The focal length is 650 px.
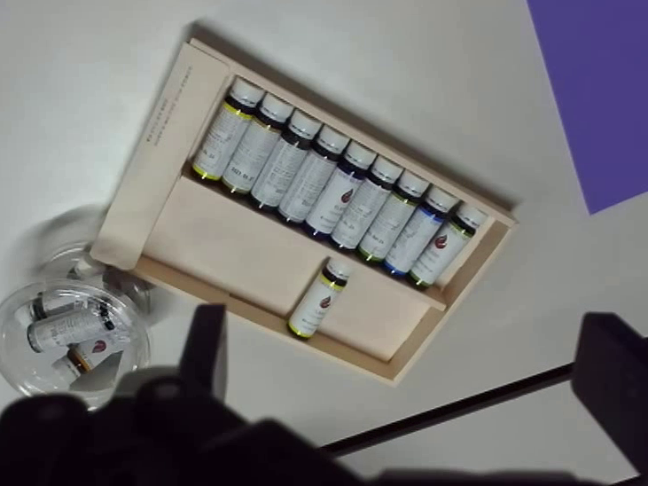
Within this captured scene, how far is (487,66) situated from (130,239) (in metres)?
0.295

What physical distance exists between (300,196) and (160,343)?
0.192 meters

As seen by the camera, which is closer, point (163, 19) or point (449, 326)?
point (163, 19)

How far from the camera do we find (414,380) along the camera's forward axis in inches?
23.91

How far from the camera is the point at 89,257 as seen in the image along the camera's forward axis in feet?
1.660

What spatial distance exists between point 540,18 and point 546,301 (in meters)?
0.241

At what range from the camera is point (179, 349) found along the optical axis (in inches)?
22.40

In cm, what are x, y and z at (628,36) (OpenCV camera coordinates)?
(21.7, -14.7, 48.5)

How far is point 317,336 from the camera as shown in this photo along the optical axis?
56.5 centimetres

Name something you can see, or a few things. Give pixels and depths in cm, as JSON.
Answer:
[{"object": "beige tray", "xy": [155, 159], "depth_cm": 46.5}, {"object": "lone bottle", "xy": [317, 304], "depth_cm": 53.3}]

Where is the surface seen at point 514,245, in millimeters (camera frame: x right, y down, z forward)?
(158, 2, 554)

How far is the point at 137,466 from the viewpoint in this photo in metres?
0.111

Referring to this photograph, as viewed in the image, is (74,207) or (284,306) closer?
(74,207)

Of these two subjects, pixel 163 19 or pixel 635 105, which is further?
pixel 635 105

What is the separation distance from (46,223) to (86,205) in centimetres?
3.7

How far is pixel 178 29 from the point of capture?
1.485ft

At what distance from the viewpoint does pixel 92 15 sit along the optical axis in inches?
17.43

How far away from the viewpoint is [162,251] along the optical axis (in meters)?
0.523
